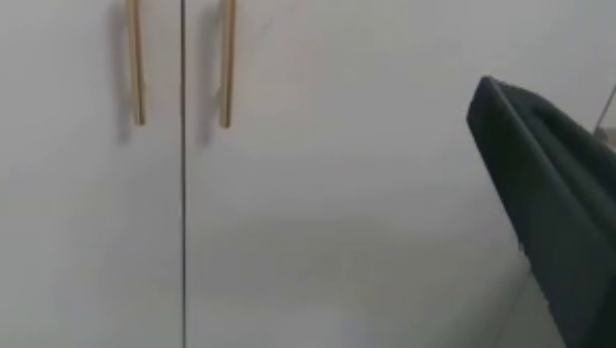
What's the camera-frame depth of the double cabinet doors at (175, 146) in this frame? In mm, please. 702 mm
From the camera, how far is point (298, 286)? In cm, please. 88.3 cm
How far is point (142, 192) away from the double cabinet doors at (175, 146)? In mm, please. 79 mm
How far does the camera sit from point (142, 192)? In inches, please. 29.3 in
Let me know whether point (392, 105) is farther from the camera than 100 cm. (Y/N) N
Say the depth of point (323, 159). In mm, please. 735 mm
